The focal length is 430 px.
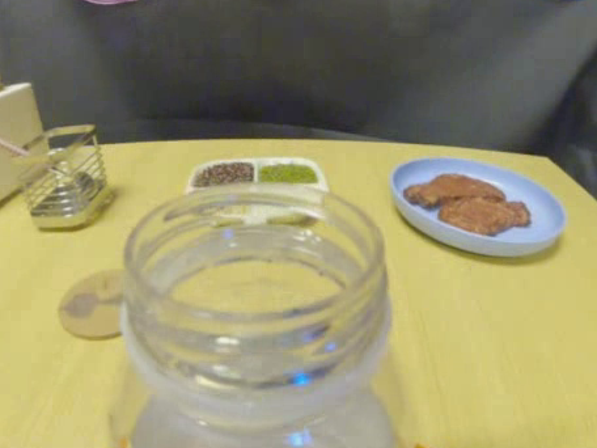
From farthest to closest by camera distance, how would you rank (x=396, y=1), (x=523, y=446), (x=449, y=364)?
(x=396, y=1) → (x=449, y=364) → (x=523, y=446)

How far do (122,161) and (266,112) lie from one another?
0.306 m

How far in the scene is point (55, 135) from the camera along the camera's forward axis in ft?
1.520

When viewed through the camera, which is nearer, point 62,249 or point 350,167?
point 62,249

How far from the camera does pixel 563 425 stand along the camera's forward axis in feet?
0.721

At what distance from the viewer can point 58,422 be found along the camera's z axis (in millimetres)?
222

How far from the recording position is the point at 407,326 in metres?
0.305

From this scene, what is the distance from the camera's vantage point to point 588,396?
238 mm

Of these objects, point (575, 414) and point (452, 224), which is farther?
point (452, 224)

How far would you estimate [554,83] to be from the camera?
2.085ft

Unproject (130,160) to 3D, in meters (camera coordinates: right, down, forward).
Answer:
(-0.243, -0.112, 0.592)

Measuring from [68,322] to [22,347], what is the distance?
4.7 centimetres

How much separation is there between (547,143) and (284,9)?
0.541m

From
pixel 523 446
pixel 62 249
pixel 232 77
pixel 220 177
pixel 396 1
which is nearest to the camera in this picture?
pixel 523 446

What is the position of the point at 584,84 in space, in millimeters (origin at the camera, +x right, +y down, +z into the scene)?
(524, -312, 623)

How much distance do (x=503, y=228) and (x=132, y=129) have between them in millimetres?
748

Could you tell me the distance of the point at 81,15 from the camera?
2.339 ft

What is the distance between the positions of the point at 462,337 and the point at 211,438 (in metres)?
0.265

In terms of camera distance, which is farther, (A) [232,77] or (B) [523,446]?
(A) [232,77]

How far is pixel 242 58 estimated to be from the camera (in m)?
0.732

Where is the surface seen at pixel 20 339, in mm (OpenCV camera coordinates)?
(-228, 103, 287)

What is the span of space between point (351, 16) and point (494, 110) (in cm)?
30.9

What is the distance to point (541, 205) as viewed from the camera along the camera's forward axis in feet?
1.434
